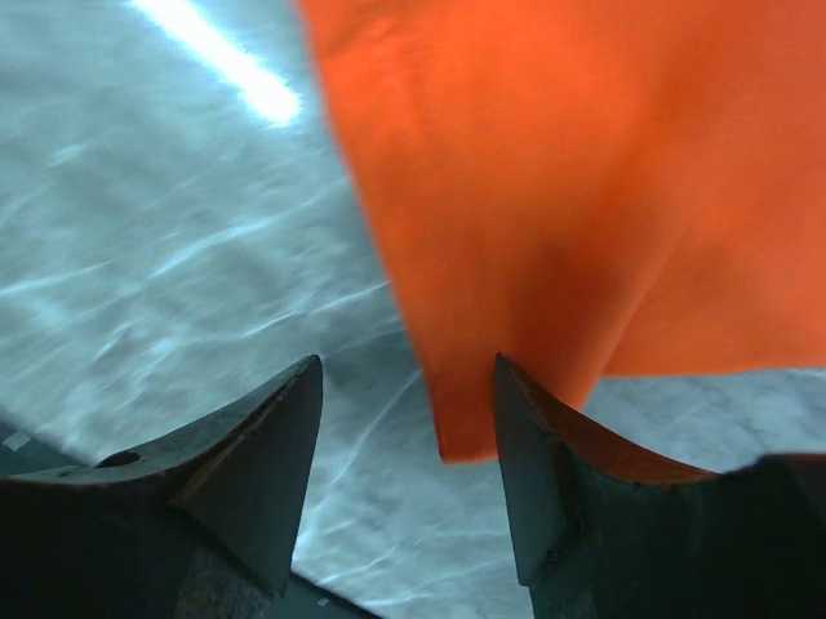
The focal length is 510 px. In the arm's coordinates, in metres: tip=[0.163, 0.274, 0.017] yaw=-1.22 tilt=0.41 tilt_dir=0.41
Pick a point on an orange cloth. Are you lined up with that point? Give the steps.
Orange cloth: pixel (589, 177)
Going straight down, the gripper lands at: (406, 358)
Error right in the picture ≈ 0.048 m
Error up in the picture ≈ 0.055 m
Picture right, in the arm's axes = (cos(yaw), sin(yaw)) = (cos(-1.22), sin(-1.22)) = (0.344, -0.939)
Picture up, in the arm's axes = (-sin(yaw), cos(yaw)) = (0.939, 0.344)
Move = error right × picture right + error up × picture up = 0.048 × (0.344, -0.939) + 0.055 × (0.939, 0.344) = (0.068, -0.026) m
New position = tip + move = (0.163, 0.274) + (0.068, -0.026) = (0.231, 0.248) m
Distance to move = √(0.068² + (-0.026)²) = 0.073 m
Lined up (within 0.02 m)? 0.073 ≥ 0.02, so no
